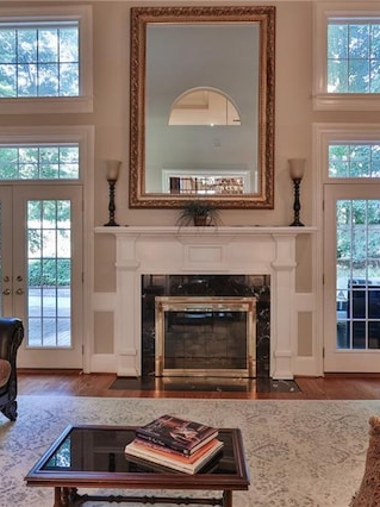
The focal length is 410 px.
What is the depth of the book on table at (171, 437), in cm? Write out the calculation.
Opposite edges: (135, 436), (218, 432)
Real size ≈ 34.9 cm
Apparent size = √((218 − 135)² + (436 − 432)²) = 83 px
Depth = focal length × real size ÷ apparent size = 410 × 34.9 ÷ 83 = 172.4 cm
